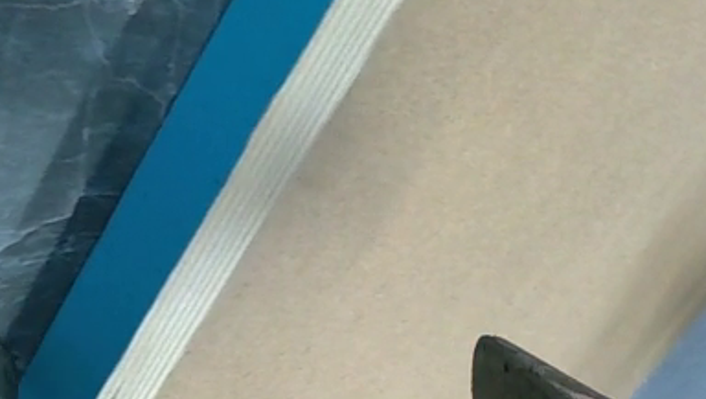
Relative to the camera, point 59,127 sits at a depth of 12cm.
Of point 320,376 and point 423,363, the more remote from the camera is point 423,363.
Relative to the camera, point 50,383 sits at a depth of 14cm.
